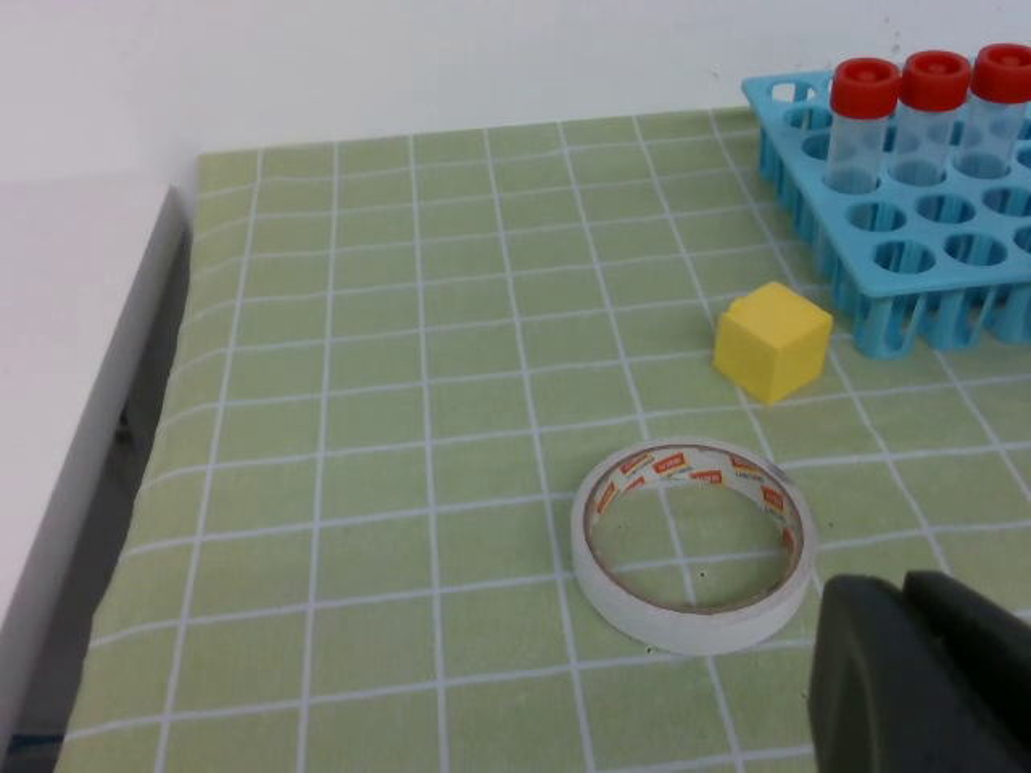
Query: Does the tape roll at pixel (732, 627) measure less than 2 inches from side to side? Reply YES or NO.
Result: NO
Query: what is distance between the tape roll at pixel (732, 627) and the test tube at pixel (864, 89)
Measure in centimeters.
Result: Looks like 26.1 centimeters.
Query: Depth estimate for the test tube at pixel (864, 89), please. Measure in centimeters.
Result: Around 45.8 centimeters.
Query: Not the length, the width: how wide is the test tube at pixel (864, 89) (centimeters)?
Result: I'd put it at 2.5 centimeters.
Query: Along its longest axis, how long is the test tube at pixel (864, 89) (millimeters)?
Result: About 64 millimeters, I think.
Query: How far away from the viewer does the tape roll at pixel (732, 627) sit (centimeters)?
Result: It's roughly 35.9 centimeters from the lens.
